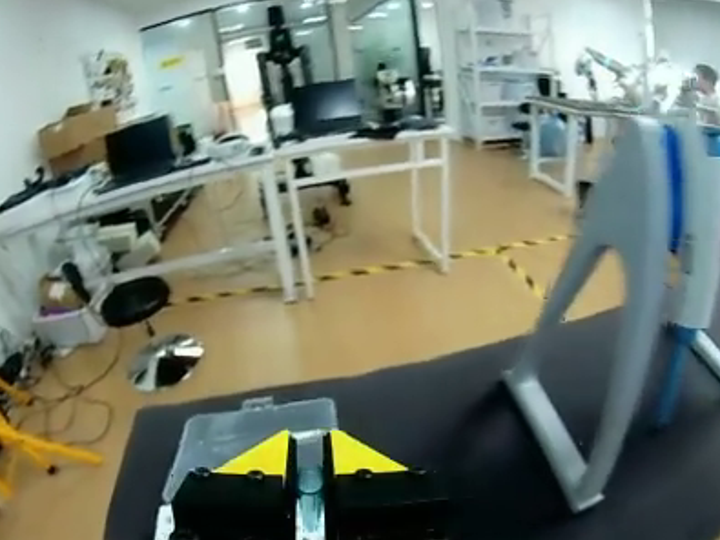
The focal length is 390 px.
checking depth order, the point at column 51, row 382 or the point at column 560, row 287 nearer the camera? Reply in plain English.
The nearer one is the point at column 560, row 287.
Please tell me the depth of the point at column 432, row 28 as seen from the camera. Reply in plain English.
Somewhere near 4.83 m.
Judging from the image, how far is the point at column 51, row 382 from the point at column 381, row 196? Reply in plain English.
It comes to 2.67 m.
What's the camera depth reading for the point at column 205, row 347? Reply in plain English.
I'd estimate 1.65 m.
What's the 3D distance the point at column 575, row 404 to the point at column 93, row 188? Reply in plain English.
That's roughly 1.92 m.
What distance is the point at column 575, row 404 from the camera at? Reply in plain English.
Close to 0.33 m.
